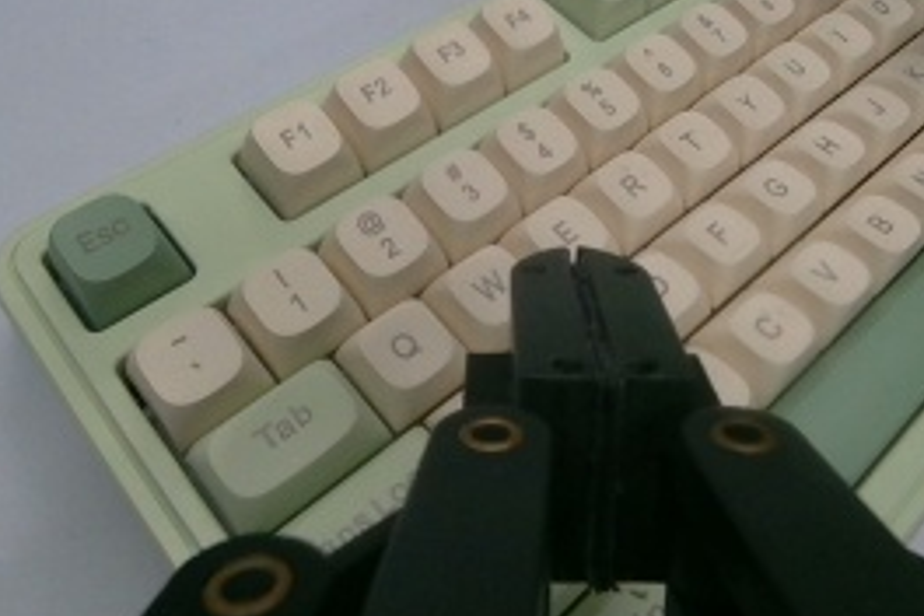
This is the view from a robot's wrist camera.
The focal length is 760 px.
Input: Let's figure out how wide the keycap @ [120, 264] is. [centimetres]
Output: Looks like 1.8 centimetres.
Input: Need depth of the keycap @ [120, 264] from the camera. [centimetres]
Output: About 12.2 centimetres from the camera.
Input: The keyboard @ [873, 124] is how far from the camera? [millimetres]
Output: That's 161 millimetres.
